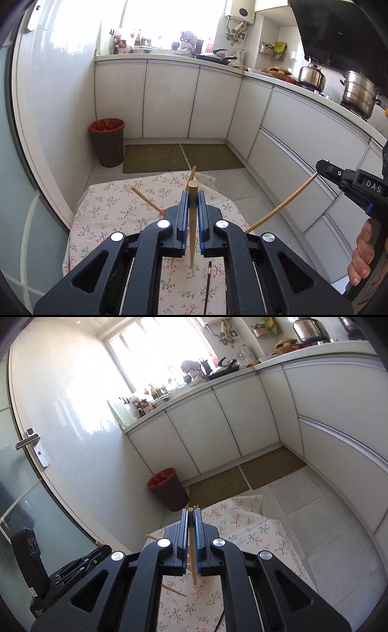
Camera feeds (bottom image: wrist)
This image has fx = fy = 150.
| depth to point (202, 495) (feet) | 4.1 |
| distance between point (215, 600) and point (123, 459) (feet) | 3.4 |
| depth to point (215, 600) (feet) | 1.1 |
| camera depth of point (204, 354) (feet) | 4.2 |
| greater camera distance (point (123, 459), point (162, 440)) | point (162, 440) |
| range to point (129, 424) (feet) | 4.0 |
